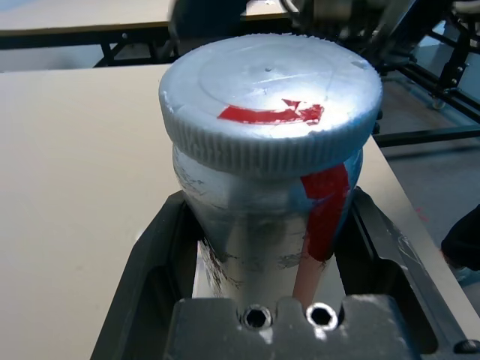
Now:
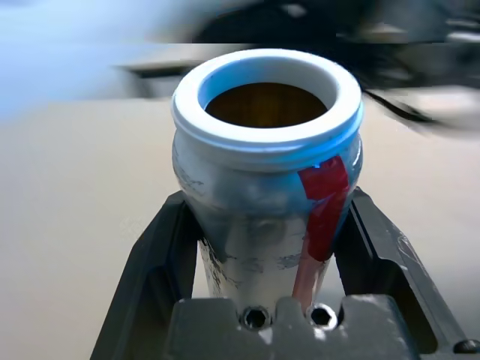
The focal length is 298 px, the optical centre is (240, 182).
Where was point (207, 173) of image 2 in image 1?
moved
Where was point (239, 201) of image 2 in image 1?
moved
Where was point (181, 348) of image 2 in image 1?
on the gripper
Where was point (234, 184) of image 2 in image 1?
moved
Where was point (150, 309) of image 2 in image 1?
on the gripper
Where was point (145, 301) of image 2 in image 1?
on the gripper
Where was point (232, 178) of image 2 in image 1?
moved
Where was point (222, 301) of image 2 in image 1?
on the gripper
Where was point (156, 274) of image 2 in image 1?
on the gripper
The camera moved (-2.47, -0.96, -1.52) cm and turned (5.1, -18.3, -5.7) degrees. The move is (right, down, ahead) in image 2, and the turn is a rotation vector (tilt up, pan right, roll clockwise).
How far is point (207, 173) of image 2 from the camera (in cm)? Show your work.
Match in image 1: it moved, so can't triangulate
Depth by eye ~ 7.9 cm
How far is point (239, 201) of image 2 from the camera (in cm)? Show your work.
Match in image 1: it moved, so can't triangulate
Depth by eye ~ 7.8 cm
